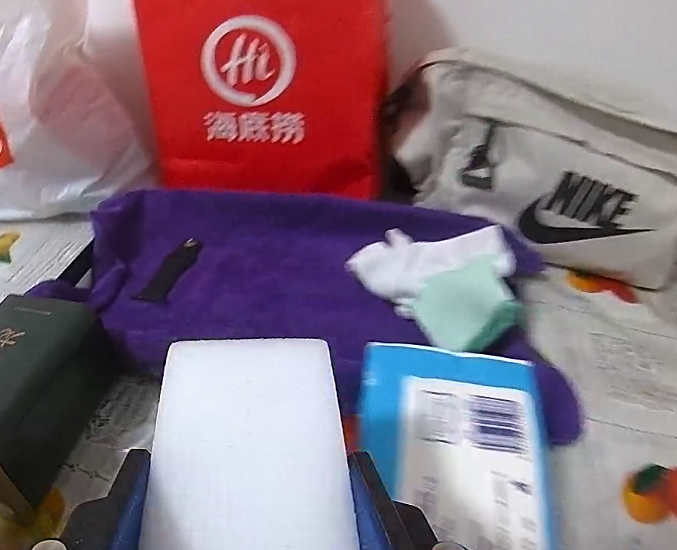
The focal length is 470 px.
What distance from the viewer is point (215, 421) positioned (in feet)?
0.37

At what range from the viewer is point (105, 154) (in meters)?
0.44

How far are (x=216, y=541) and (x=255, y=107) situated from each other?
15.59 inches

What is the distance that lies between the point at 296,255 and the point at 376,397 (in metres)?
0.21

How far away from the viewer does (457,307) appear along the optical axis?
300 millimetres

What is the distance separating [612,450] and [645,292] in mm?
235

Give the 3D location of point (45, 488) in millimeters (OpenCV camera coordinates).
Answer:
(-154, 112, 197)

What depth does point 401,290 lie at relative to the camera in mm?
333

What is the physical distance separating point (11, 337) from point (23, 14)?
32.1cm

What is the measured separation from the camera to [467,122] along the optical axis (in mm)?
409

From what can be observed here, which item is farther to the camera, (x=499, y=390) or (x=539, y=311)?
(x=539, y=311)

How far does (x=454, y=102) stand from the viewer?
405 mm

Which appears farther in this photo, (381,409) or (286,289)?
(286,289)

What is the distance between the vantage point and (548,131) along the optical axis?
0.38 m

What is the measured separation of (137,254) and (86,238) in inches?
3.47

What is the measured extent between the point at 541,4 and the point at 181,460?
0.55 m

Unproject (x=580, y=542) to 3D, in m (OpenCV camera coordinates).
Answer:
(0.141, 0.137, 0.204)

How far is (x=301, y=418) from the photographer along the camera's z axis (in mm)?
116

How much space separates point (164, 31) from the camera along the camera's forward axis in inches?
15.17

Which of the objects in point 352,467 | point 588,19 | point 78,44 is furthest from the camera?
point 588,19

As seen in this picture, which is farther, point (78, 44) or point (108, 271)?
point (78, 44)

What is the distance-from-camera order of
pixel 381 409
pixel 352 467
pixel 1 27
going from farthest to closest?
pixel 1 27 > pixel 381 409 > pixel 352 467

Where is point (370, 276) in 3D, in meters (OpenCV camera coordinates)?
(0.023, 0.001, 0.343)
